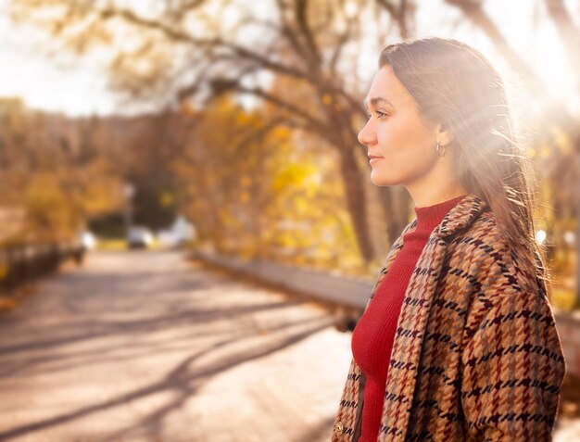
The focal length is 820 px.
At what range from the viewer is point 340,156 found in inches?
834

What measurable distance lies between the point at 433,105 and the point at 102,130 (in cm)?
2002

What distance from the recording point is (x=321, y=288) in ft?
63.5

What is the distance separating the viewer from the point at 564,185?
1828 centimetres

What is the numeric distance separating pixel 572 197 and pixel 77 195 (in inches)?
2249

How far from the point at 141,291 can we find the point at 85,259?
3161 centimetres

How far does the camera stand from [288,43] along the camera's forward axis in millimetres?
22047

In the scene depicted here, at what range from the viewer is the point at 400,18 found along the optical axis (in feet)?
39.5

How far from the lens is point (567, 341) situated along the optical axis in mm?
8492

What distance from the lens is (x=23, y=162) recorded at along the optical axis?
63938 millimetres

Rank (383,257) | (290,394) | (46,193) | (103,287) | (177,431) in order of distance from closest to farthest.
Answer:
(177,431), (290,394), (383,257), (103,287), (46,193)

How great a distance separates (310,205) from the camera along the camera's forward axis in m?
26.9

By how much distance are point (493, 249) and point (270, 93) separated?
68.6ft

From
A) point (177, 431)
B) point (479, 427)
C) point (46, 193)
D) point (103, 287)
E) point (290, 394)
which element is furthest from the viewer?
point (46, 193)

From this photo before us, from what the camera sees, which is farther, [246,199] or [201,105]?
[246,199]

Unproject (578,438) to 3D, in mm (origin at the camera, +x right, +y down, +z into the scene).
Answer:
(2327, 1755, 6602)

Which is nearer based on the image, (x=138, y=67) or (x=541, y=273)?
(x=541, y=273)

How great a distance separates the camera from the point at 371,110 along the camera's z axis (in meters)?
2.16

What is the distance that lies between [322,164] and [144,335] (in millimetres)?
15562

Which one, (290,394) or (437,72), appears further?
(290,394)

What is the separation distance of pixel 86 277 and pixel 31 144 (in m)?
41.4

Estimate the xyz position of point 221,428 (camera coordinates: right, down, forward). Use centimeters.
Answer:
(-60, 183, 723)

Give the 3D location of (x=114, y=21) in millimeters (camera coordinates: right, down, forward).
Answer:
(-4479, -5082, 20891)
